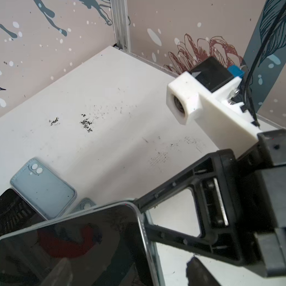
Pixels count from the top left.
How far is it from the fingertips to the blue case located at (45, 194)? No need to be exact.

342 mm

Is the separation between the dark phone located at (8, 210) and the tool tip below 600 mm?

Yes

